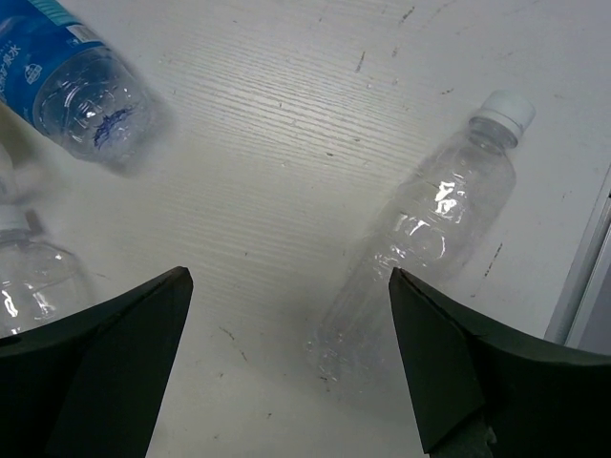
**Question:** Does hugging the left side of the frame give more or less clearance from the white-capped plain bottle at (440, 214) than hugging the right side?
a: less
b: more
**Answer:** b: more

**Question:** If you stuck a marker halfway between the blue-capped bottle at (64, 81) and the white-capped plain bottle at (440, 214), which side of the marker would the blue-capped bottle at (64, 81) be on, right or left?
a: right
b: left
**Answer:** b: left

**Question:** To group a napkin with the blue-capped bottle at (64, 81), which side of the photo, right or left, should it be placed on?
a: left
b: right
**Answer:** a: left

